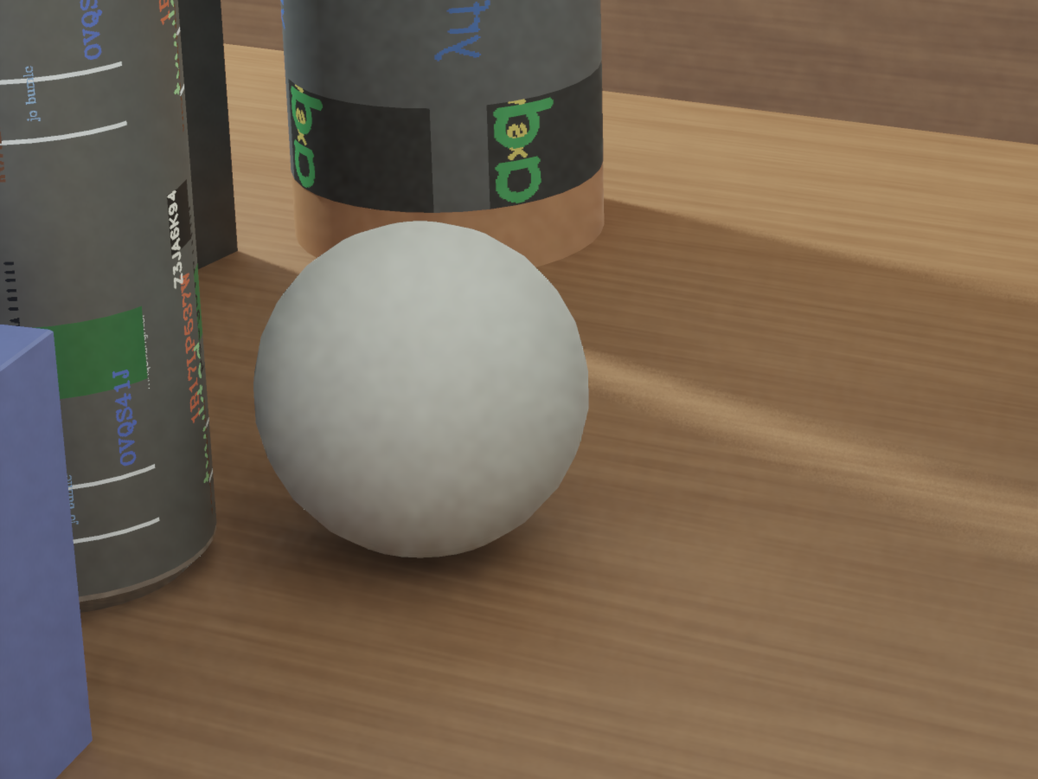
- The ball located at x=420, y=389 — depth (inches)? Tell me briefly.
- Depth: 18.4 in.
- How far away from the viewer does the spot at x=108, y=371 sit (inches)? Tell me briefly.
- 18.4 in, roughly.
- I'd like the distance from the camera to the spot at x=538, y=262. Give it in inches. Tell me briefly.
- About 24.8 in from the camera.
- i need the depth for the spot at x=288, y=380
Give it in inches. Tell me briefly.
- Somewhere near 18.7 in.
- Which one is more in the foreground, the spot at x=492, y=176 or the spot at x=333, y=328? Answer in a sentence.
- I'd say the spot at x=333, y=328.
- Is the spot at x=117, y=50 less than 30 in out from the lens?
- yep
